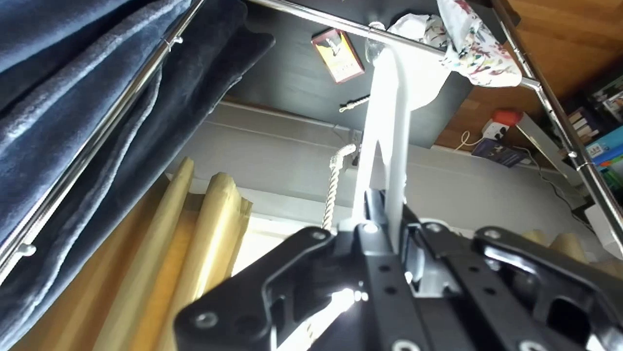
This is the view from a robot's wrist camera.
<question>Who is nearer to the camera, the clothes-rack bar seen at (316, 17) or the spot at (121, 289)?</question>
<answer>The clothes-rack bar seen at (316, 17).</answer>
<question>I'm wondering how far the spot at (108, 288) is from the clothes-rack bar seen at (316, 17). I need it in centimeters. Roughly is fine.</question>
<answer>87 centimeters.</answer>
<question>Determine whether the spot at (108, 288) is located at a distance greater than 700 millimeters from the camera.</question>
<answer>Yes.</answer>
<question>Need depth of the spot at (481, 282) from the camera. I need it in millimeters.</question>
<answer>92 millimeters.</answer>
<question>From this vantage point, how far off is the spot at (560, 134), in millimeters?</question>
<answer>645 millimeters.</answer>
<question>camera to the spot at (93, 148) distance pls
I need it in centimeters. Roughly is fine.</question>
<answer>35 centimeters.</answer>
